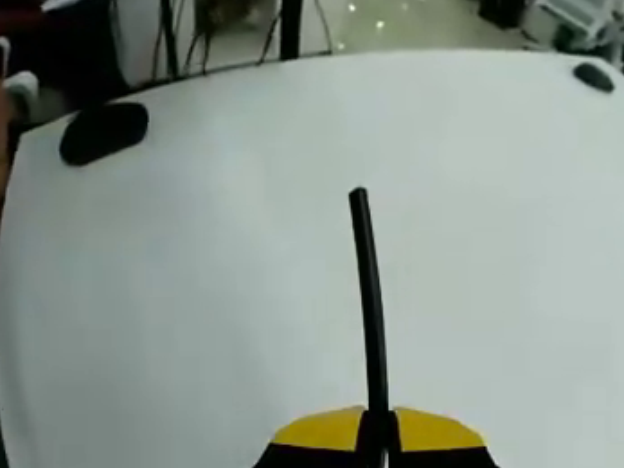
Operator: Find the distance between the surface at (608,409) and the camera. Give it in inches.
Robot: About 8.1 in from the camera.
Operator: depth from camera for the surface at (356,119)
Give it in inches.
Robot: The depth is 15.2 in.
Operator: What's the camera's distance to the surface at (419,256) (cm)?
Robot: The surface at (419,256) sits about 28.8 cm away.
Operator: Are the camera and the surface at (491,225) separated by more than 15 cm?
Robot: yes
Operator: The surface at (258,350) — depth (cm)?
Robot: It's about 23.6 cm away.
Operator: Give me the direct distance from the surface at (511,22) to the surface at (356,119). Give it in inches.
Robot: Roughly 130.0 in in a straight line.
